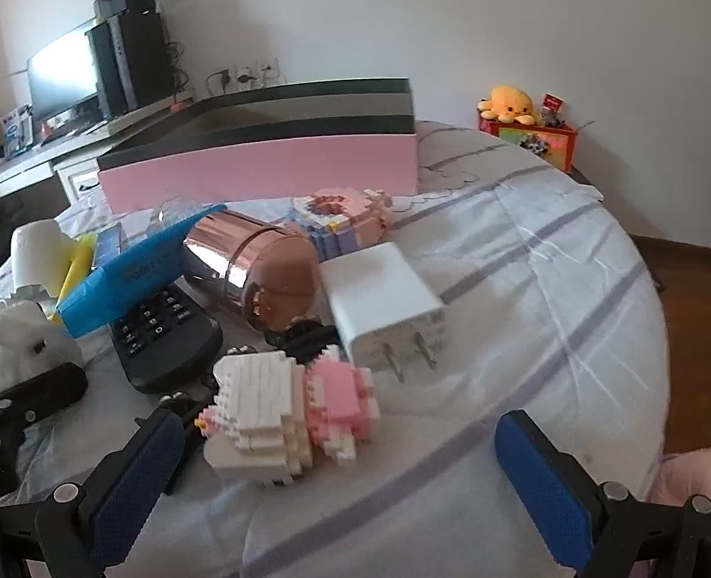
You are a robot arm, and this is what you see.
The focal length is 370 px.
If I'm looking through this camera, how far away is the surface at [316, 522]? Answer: About 3.6 in
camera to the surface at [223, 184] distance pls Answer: About 10.7 in
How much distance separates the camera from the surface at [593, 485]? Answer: About 2.5 in
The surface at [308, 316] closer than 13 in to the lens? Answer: Yes
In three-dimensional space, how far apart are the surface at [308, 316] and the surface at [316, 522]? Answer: About 3.3 in
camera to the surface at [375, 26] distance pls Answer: About 42.3 in
